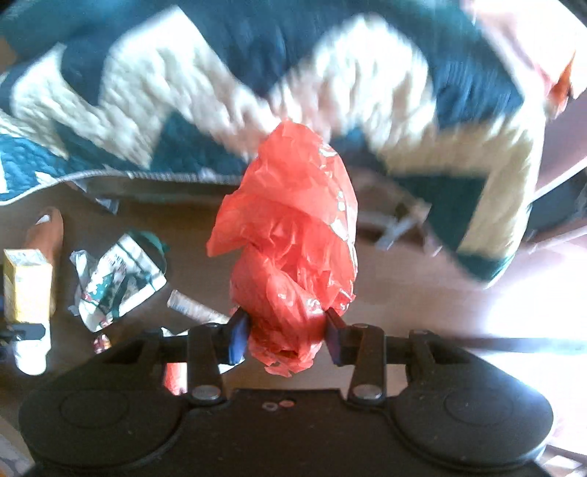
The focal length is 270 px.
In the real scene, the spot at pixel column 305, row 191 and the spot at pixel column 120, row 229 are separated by 20.4 inches, point to point.
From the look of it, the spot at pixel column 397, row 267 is 19.5 inches from the camera.
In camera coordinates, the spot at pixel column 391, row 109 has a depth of 6.6 inches.
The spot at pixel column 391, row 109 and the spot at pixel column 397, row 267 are 15.0 inches apart.
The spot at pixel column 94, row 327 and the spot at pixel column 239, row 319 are 18.5 inches apart.
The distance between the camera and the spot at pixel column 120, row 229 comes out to 19.2 inches.
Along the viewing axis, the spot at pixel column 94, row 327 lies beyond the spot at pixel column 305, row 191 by 11.6 inches.
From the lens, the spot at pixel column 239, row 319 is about 4.4 inches away.
